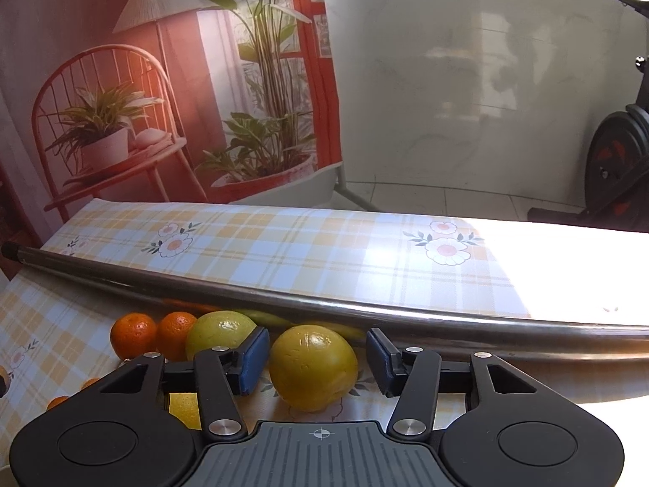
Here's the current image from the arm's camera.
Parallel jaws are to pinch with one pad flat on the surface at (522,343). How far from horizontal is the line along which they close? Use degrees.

33°

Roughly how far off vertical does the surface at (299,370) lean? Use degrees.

53°

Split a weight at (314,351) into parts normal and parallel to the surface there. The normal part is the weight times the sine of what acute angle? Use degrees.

73°

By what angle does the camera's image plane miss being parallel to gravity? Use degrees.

37°

